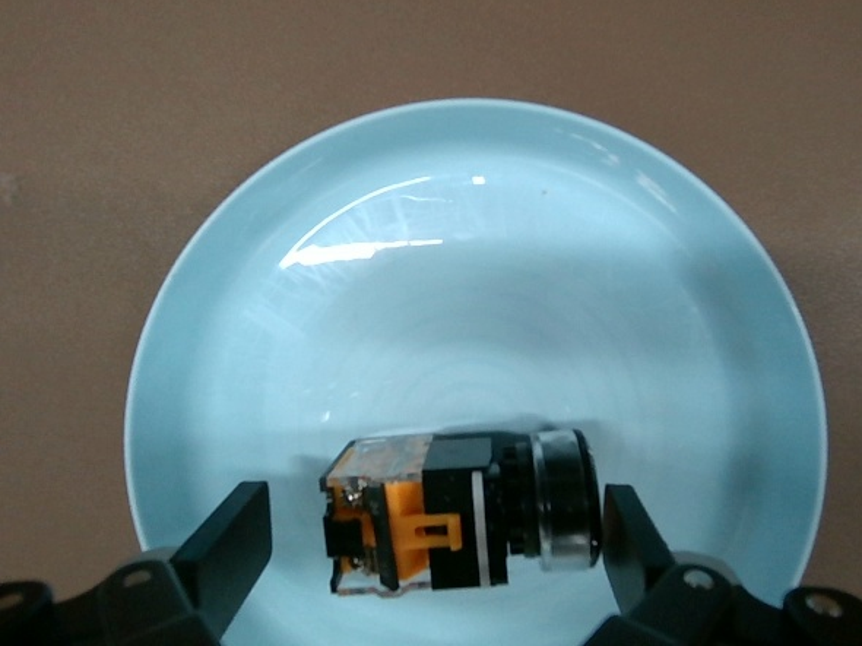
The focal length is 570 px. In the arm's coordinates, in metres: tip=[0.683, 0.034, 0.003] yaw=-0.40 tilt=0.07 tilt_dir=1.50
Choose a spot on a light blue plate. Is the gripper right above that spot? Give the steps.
Light blue plate: pixel (449, 265)
Spot straight below the gripper: (436, 515)
Gap right in the image ≈ 0.005 m
Gap up in the image ≈ 0.072 m
Image right, in the arm's axes = (cos(yaw), sin(yaw)) = (cos(-0.40), sin(-0.40)) = (0.921, -0.389)
Image up, in the arm's axes = (-sin(yaw), cos(yaw)) = (0.389, 0.921)
Move = gap right × image right + gap up × image up = 0.005 × (0.921, -0.389) + 0.072 × (0.389, 0.921) = (0.033, 0.064) m
Target = tip + move = (0.683, 0.034) + (0.033, 0.064) = (0.716, 0.098) m
Length of the move = √(0.033² + 0.064²) = 0.072 m
Lined up (within 0.02 m)? 0.072 ≥ 0.02, so no
